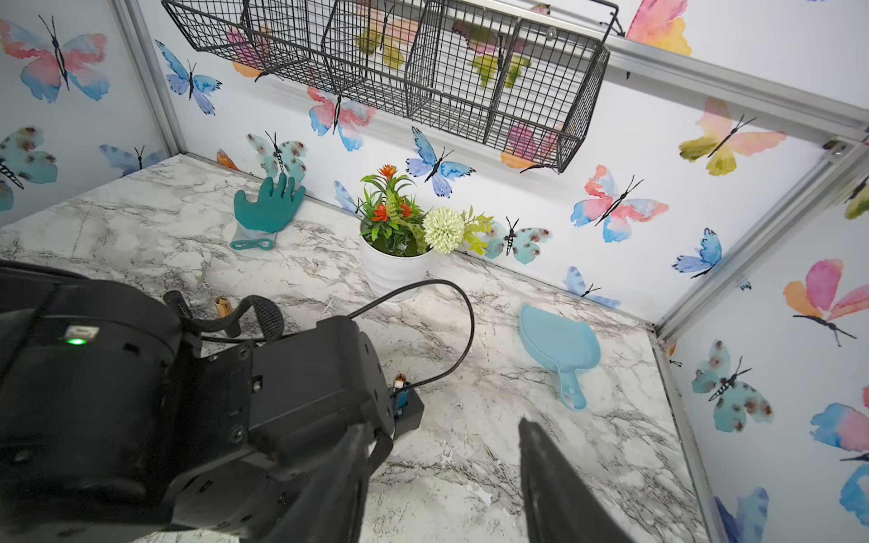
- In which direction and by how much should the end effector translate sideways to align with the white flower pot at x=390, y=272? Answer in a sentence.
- The left/right gap between the gripper fingers and the white flower pot measures 7.3 cm to the left.
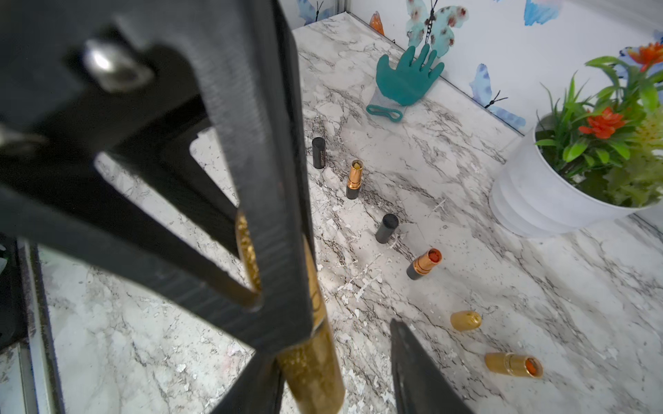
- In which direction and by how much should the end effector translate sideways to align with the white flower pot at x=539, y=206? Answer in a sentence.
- The left/right gap between the gripper fingers and the white flower pot measures 23.5 cm to the right.
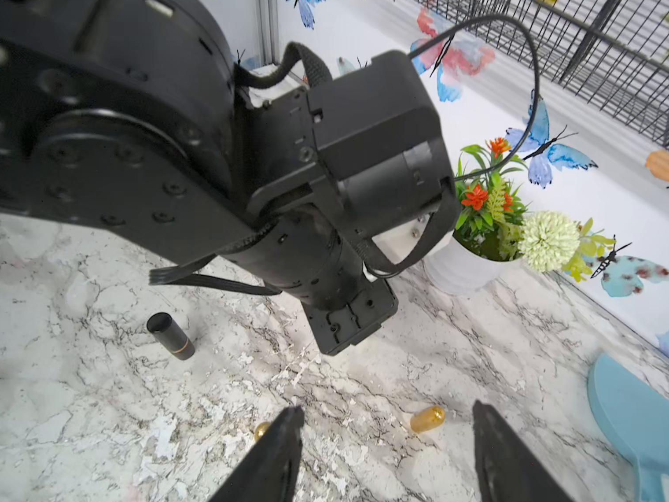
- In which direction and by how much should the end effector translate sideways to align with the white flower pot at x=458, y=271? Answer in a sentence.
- The left/right gap between the gripper fingers and the white flower pot measures 9.9 cm to the right.
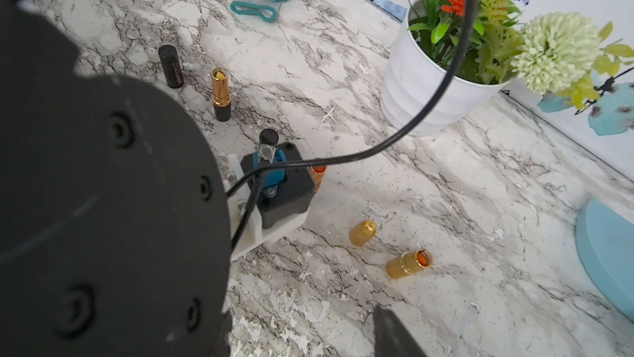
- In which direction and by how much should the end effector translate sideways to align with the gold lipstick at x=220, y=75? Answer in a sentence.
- The left/right gap between the gripper fingers and the gold lipstick at x=220, y=75 measures 7.8 cm to the left.
